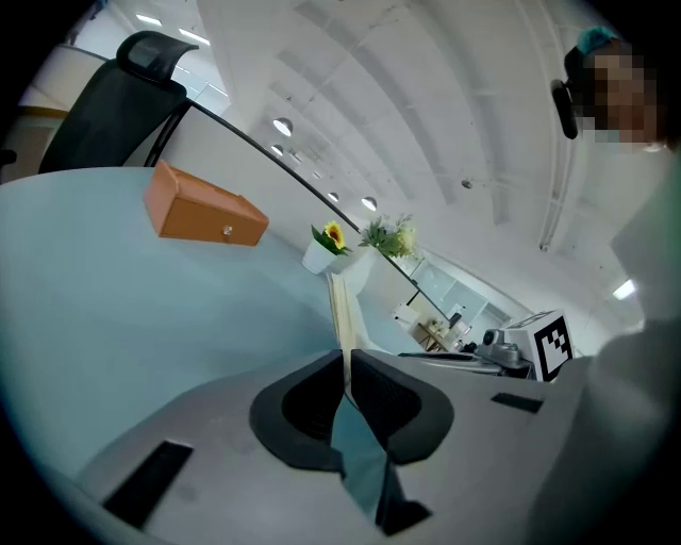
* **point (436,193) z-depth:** 12.6 feet
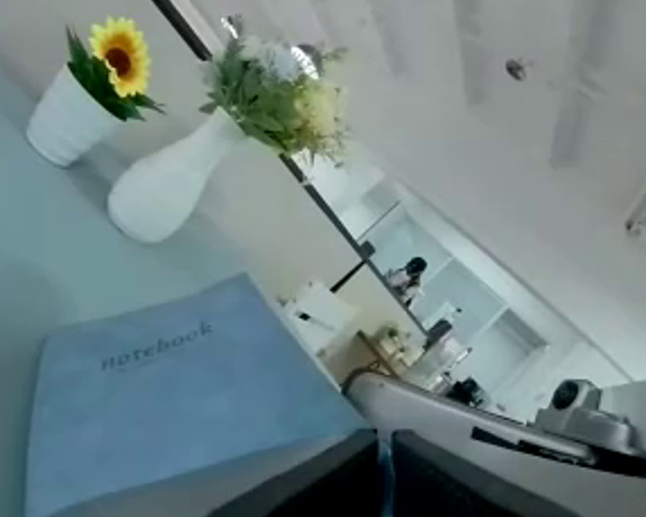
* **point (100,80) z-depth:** 1.1 feet
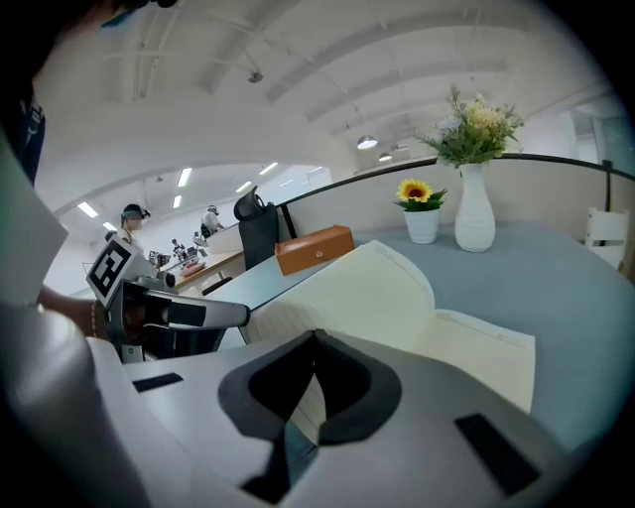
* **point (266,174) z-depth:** 14.8 feet
